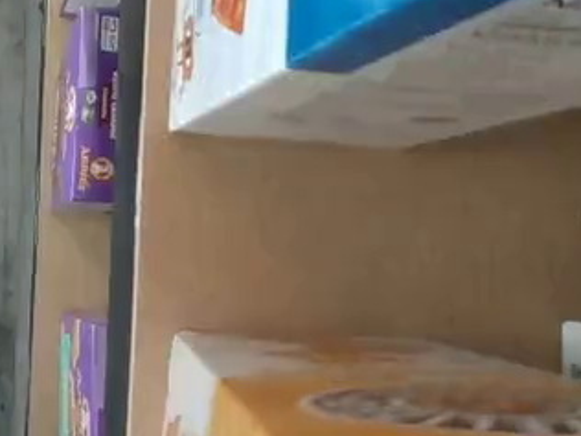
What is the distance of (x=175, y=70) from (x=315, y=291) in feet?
0.26

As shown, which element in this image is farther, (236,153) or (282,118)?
(236,153)

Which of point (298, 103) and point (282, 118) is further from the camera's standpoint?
point (282, 118)

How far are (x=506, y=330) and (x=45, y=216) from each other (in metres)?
0.67

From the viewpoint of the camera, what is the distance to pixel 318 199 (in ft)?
1.12

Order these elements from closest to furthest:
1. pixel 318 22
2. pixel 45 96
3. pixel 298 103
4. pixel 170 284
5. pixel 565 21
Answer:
1. pixel 565 21
2. pixel 318 22
3. pixel 298 103
4. pixel 170 284
5. pixel 45 96

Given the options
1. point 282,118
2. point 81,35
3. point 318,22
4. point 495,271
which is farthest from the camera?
point 81,35

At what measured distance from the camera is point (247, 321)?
0.33 metres

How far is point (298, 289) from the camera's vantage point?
33.8cm

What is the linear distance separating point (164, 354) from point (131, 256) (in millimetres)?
44

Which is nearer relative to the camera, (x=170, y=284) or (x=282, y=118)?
(x=282, y=118)

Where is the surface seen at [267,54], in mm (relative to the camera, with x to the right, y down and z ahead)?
(-4, -32, 216)

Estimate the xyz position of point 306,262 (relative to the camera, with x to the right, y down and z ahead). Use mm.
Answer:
(5, 13, 339)

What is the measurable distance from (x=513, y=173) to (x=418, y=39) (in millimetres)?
196

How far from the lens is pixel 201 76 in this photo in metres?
0.28

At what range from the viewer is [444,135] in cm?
29.7

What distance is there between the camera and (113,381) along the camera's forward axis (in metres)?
0.39

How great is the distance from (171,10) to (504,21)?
0.19 meters

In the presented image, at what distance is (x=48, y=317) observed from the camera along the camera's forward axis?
96.3 cm

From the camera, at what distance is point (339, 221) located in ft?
1.12

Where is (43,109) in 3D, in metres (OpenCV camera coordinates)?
(-0.219, -0.096, 0.969)

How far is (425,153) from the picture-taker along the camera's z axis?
0.35 metres

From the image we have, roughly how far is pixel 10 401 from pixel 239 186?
744mm
